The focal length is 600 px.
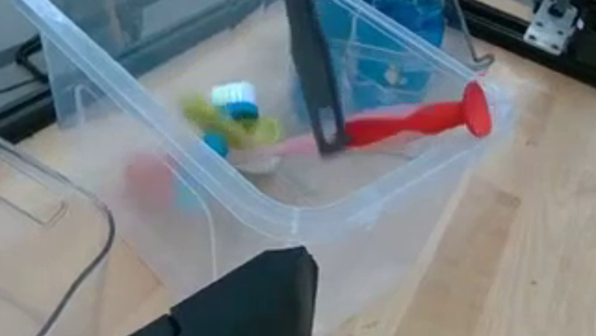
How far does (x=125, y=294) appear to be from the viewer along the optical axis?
38.6 centimetres

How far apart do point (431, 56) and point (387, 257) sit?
127mm

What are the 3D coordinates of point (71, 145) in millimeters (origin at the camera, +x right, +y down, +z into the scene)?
(-147, -15, 431)

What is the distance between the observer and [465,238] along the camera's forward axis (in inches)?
18.12

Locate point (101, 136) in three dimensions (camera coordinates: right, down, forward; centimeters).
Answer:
(-11.3, -1.9, 38.0)

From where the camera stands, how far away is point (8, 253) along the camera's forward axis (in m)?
0.397

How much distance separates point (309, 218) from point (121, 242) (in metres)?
0.211

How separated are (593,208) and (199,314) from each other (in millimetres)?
518

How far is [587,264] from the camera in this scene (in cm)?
45.6

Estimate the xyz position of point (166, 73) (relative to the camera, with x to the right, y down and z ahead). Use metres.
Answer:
(-0.097, -0.072, 0.478)

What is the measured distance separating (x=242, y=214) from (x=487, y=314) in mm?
238

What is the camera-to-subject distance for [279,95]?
512 millimetres

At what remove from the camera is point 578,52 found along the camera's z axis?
70.6 cm

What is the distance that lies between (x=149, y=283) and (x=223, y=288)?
32.2cm

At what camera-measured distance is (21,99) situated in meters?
0.483

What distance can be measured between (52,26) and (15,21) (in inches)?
83.11

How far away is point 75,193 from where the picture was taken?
1.020 ft

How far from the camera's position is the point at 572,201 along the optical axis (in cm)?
51.6
